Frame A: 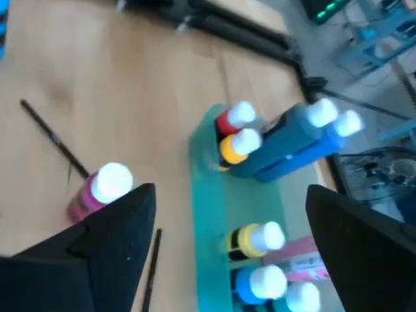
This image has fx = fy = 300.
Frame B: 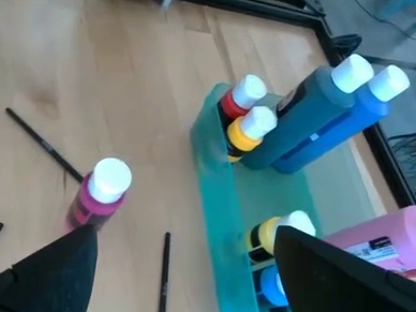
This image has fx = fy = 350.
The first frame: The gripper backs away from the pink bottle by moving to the left.
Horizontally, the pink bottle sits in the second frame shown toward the right.
